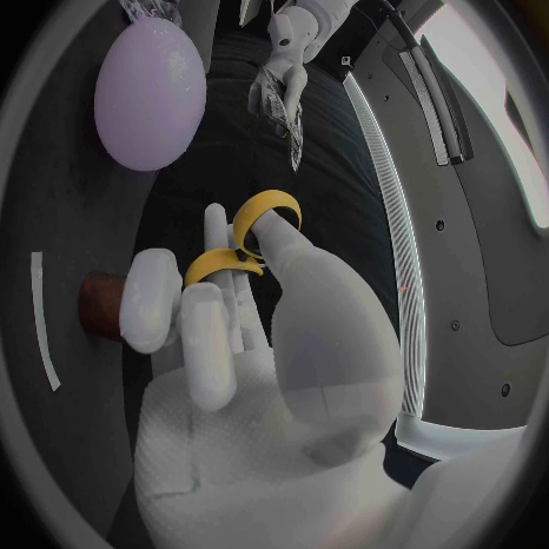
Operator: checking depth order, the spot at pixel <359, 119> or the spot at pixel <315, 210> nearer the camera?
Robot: The spot at pixel <315, 210>
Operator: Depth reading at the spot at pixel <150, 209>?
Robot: 0.565 meters
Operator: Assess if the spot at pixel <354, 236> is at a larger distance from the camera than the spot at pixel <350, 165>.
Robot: No
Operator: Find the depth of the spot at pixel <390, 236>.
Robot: 1.245 meters
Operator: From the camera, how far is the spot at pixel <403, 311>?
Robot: 1.078 meters
